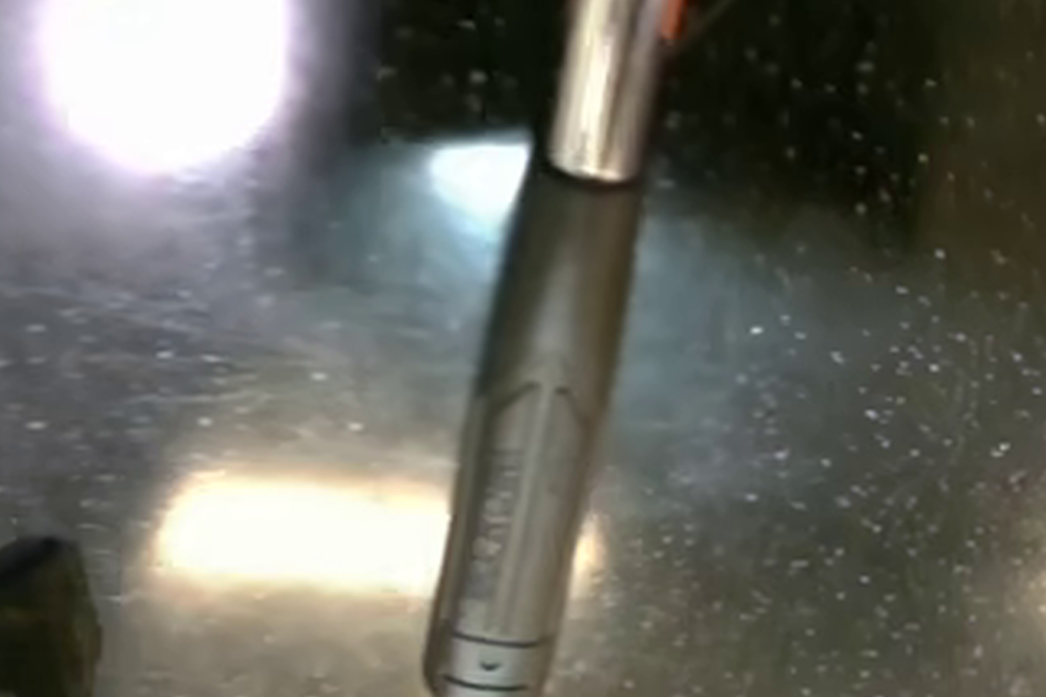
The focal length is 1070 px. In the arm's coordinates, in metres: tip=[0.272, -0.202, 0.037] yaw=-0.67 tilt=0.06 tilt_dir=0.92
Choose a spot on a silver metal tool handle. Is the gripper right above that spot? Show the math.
Silver metal tool handle: pixel (539, 281)
Going straight down, the gripper lands at: (590, 405)
Offset right in the picture ≈ -0.006 m
Offset up in the picture ≈ 0.014 m
Picture right, in the arm's axes = (cos(yaw), sin(yaw)) = (cos(-0.67), sin(-0.67)) = (0.784, -0.621)
Picture up, in the arm's axes = (-sin(yaw), cos(yaw)) = (0.621, 0.784)
Move = offset right * picture right + offset up * picture up = -0.006 * (0.784, -0.621) + 0.014 * (0.621, 0.784) = (0.004, 0.015) m
Goal = tip + move = (0.272, -0.202) + (0.004, 0.015) = (0.276, -0.187) m
Distance to move = sqrt(0.004^2 + 0.015^2) = 0.016 m
Lined up (within 0.02 m)? 0.016 < 0.02, so yes
